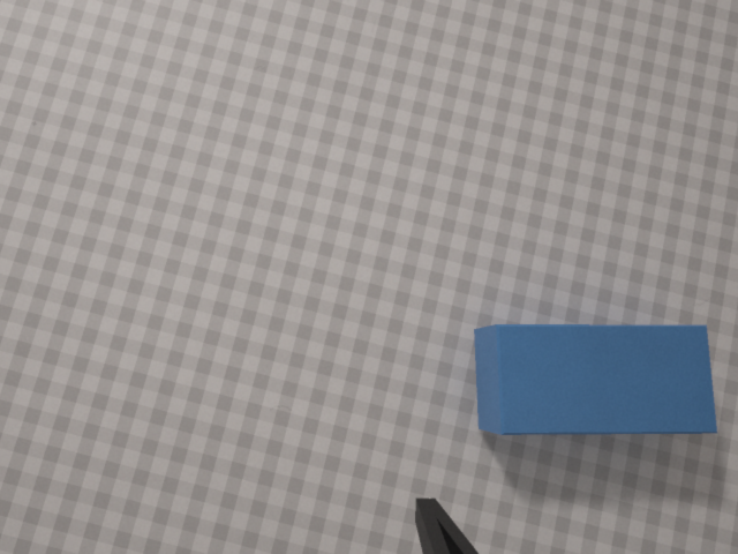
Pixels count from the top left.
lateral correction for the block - 4.7 inches to the right
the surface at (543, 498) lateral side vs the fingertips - right
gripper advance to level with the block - 3.4 inches
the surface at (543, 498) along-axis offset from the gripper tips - 3.5 inches
